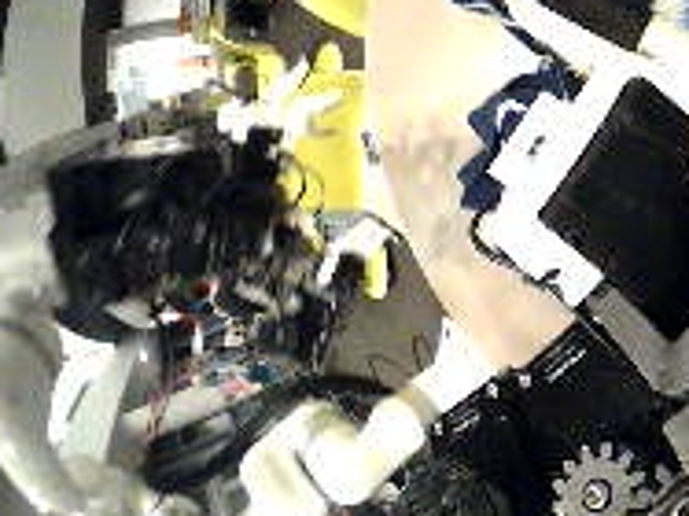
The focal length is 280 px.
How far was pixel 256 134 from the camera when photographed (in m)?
0.165

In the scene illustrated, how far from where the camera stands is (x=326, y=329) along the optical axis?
218 mm

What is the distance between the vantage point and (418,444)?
1.188 feet

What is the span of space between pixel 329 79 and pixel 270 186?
29.21 inches

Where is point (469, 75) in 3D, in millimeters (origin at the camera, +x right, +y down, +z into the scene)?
(125, -194, 236)

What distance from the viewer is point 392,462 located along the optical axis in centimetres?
35.0

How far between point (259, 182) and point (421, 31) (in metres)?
0.280

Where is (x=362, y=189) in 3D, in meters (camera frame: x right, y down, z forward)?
(0.064, -0.255, 1.024)

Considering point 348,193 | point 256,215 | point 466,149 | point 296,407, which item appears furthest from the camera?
point 348,193

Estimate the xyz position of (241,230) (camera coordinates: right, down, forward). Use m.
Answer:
(-0.059, -0.015, 0.158)

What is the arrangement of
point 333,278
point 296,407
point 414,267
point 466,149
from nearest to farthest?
point 333,278, point 466,149, point 296,407, point 414,267

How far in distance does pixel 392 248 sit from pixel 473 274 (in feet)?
4.908

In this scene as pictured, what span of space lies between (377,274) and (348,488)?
1552 millimetres

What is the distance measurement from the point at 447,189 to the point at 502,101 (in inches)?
6.05

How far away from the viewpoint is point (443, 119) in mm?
285

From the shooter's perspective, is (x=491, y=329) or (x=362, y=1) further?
(x=362, y=1)

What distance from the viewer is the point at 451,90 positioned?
262 mm

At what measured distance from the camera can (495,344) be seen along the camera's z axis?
1.080 feet

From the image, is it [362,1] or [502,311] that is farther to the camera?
[362,1]

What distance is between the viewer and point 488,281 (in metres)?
0.309

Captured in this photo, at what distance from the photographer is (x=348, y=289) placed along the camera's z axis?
21.9cm

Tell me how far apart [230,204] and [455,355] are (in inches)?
17.52
